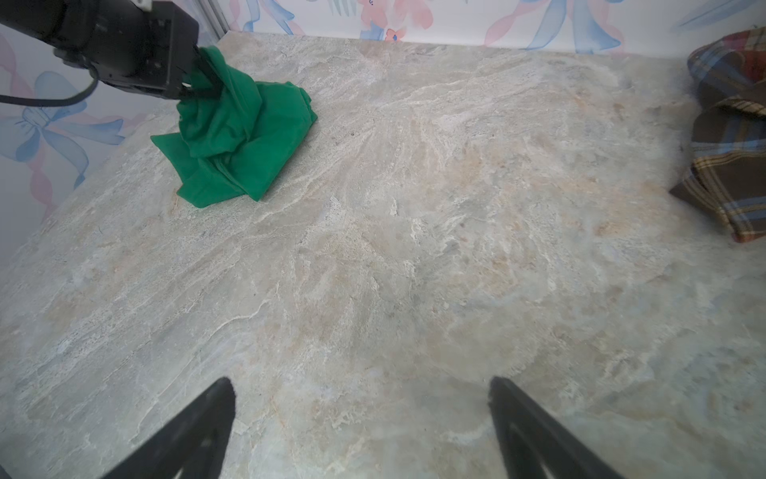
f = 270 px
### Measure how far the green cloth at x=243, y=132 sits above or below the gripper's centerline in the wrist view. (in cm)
up: 4.6 cm

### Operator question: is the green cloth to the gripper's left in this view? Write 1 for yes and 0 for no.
1

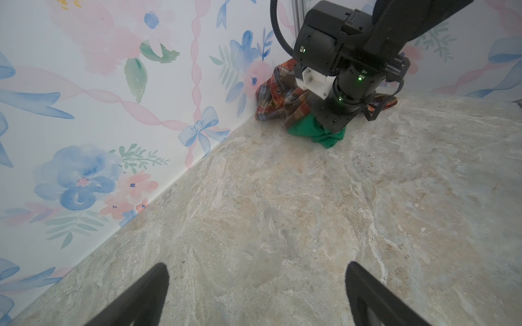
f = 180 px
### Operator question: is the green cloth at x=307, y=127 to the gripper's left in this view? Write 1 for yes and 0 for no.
0

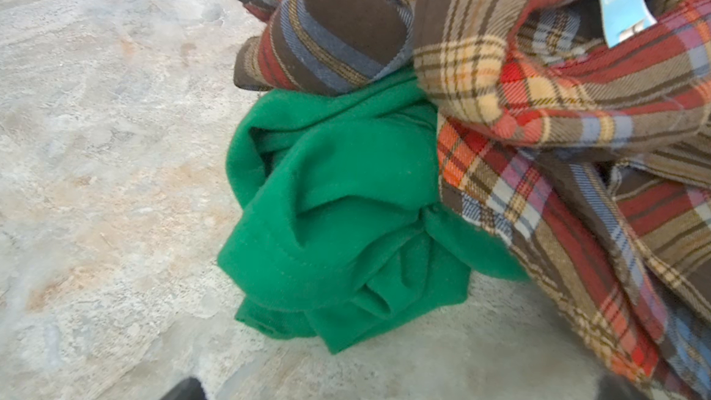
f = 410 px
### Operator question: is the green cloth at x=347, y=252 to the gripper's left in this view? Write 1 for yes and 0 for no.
1

